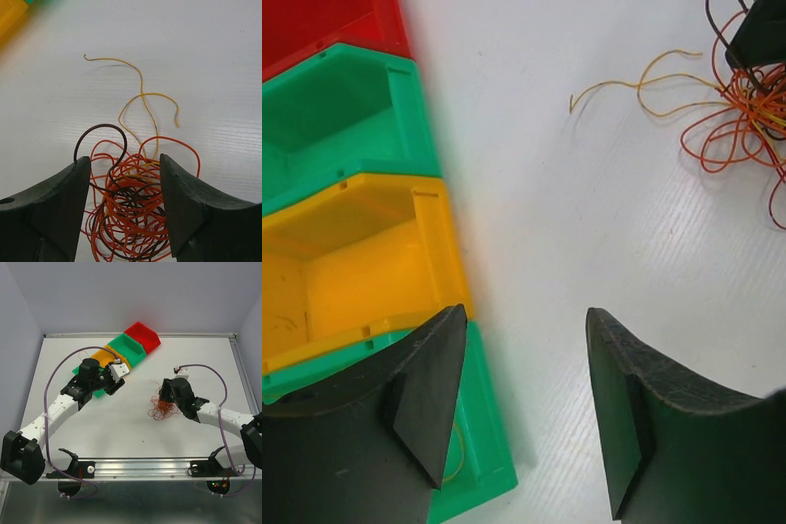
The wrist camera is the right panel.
Input: Determine if the end effector, advanced 6 in along its pointing direction, would still be short of the green bin @ (320, 141).
Output: yes
Input: tcp to the yellow-orange bin @ (331, 284) along the approach axis, how far
Output: Close to 6.0 in.
Input: Is the yellow-orange bin @ (331, 284) on the left or right of the gripper as seen in the photo?
Output: Left for the yellow-orange bin @ (331, 284).
